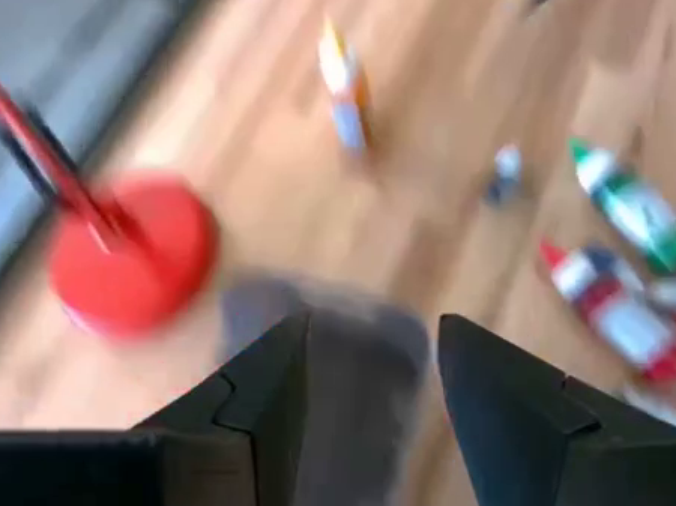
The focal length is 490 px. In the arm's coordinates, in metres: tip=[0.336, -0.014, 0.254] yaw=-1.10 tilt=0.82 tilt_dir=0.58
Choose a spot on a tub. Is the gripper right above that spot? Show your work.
Tub: pixel (350, 361)
Where the gripper would land: (400, 443)
Offset right in the image ≈ -0.033 m
Offset up in the image ≈ 0.058 m
Image right, in the arm's axes = (cos(yaw), sin(yaw)) = (cos(-1.10), sin(-1.10)) = (0.454, -0.891)
Image up, in the arm's axes = (-sin(yaw), cos(yaw)) = (0.891, 0.454)
Move = offset right × image right + offset up × image up = -0.033 × (0.454, -0.891) + 0.058 × (0.891, 0.454) = (0.037, 0.056) m
Target = tip + move = (0.336, -0.014) + (0.037, 0.056) = (0.373, 0.042) m
Distance to move = √(0.037² + 0.056²) = 0.067 m
Lined up (within 0.02 m)? 0.067 ≥ 0.02, so no
